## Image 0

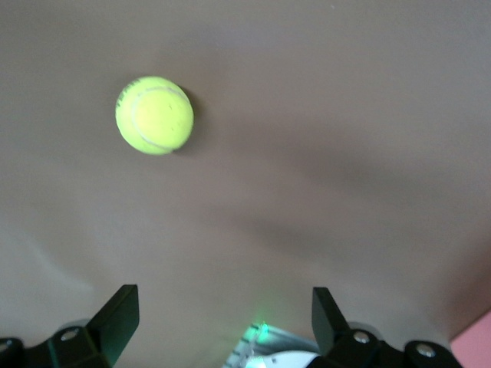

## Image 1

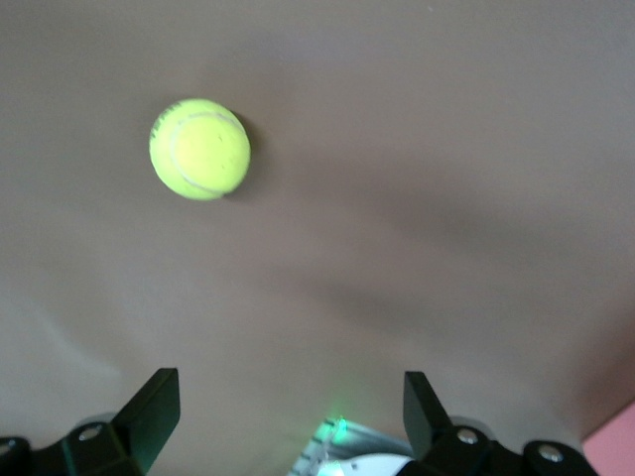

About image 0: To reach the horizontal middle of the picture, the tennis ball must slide right.
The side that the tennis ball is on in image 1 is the left.
